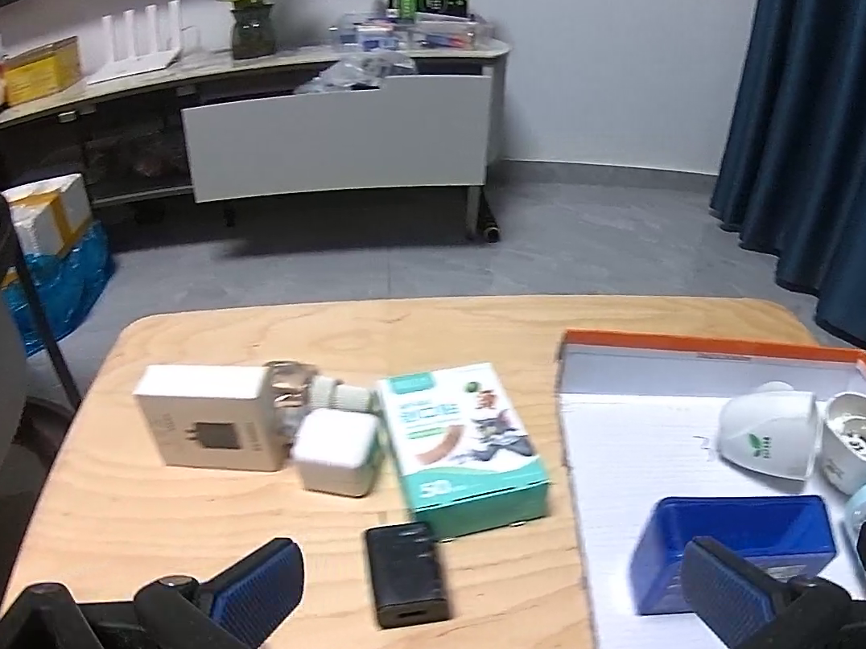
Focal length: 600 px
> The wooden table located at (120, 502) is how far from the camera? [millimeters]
293 mm
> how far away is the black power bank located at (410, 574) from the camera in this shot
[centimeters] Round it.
26 cm
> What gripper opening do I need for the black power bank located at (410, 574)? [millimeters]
33 mm
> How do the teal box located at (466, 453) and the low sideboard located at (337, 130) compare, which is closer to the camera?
The teal box
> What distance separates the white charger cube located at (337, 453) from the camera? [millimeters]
298 mm
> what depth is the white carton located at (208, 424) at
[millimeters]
292 mm
